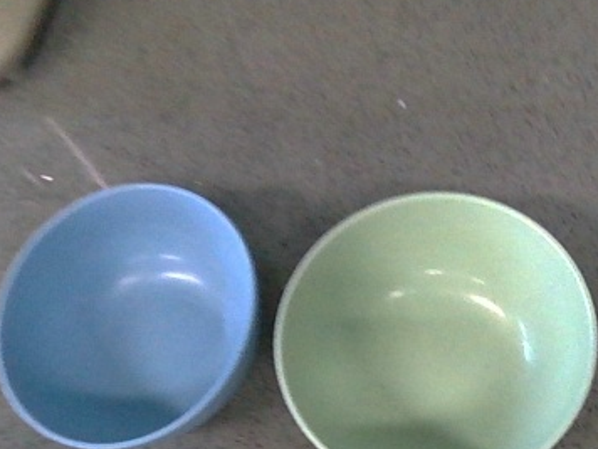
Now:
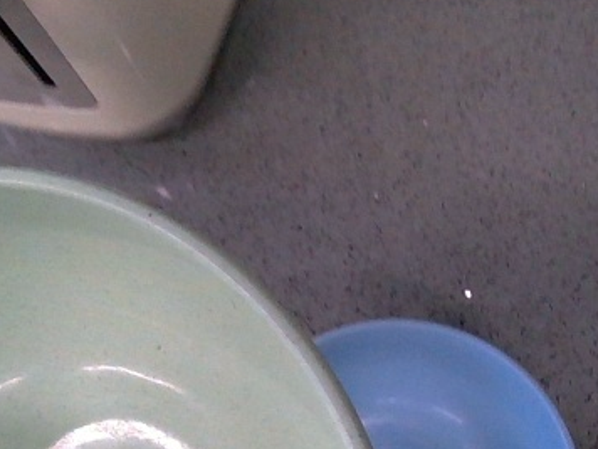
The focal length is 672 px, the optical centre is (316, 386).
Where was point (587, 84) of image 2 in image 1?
[328, 16]
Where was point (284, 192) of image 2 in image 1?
[96, 121]
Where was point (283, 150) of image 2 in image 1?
[96, 89]
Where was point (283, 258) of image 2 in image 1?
[92, 171]
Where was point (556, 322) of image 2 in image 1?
[296, 198]
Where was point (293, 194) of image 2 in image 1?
[102, 121]
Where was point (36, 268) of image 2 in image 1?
out of view
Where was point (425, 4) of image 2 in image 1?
out of view
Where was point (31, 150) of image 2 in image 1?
out of view
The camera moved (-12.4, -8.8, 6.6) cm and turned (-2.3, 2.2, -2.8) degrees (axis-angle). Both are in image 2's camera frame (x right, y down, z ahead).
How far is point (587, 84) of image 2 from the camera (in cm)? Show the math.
In image 1: (328, 16)
Lens distortion: small
Corrected for the turn = (328, 16) rotated by (2.3, -2.2, 2.8) degrees = (321, -19)
Disparity in x = 321 − 587 = -266 px
Pixels from centre = 321 − 316 = 5 px
Depth = (focal length × move right − pixels from centre × move ahead) / disparity = (672 × (-12.4) − 5 × 6.6) / (-266) = (-8332.8 − 33) / (-266) = -8365.8 / (-266) = 31.5 cm
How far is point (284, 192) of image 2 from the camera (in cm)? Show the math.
In image 1: (96, 121)
Lens distortion: small
Corrected for the turn = (96, 121) rotated by (2.3, -2.2, 2.8) degrees = (77, 74)
Disparity in x = 77 − 284 = -207 px
Pixels from centre = 77 − 316 = -239 px
Depth = (focal length × move right − pixels from centre × move ahead) / disparity = (672 × (-12.4) − (-239) × 6.6) / (-207) = (-8332.8 − (-1577.4)) / (-207) = -6755.4 / (-207) = 32.6 cm
